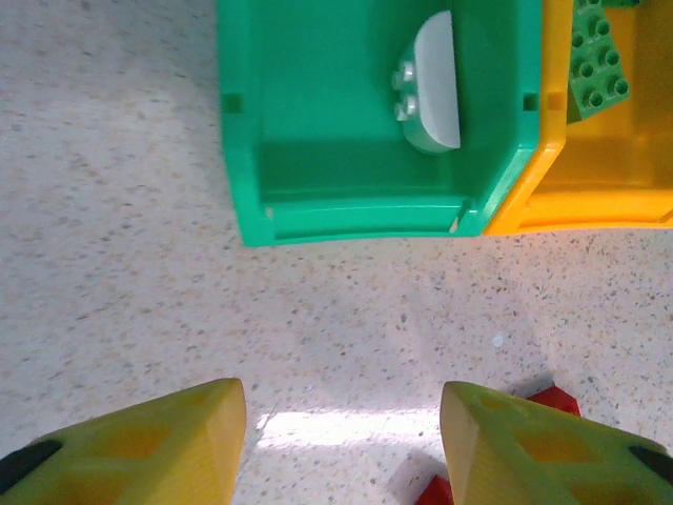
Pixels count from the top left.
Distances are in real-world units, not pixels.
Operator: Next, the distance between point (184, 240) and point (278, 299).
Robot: 0.060 m
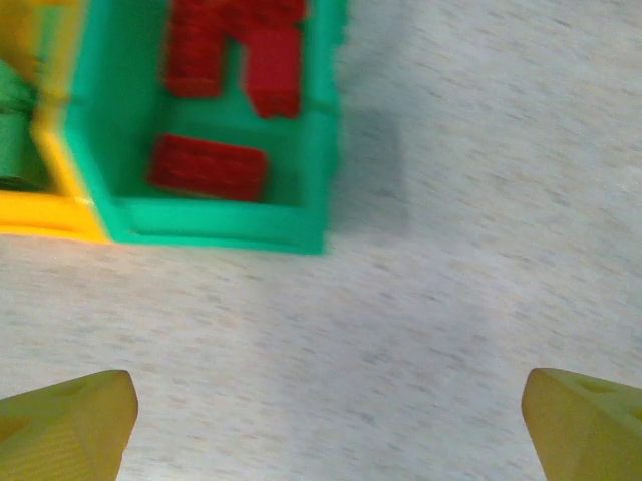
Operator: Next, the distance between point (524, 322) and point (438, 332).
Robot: 0.047 m
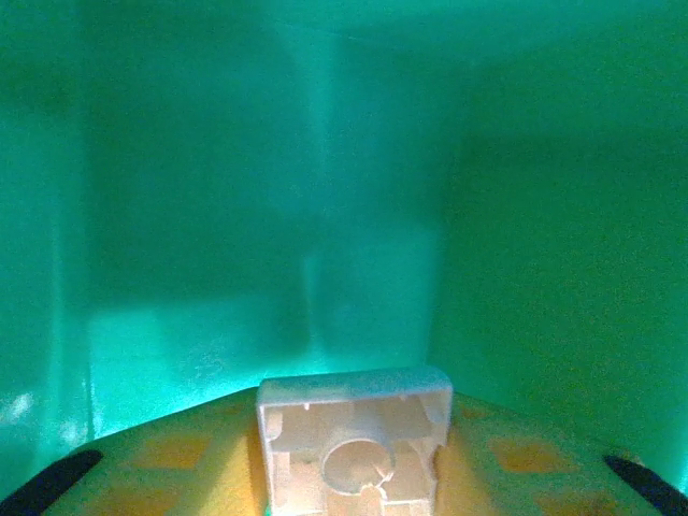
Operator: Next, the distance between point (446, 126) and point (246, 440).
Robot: 0.094 m
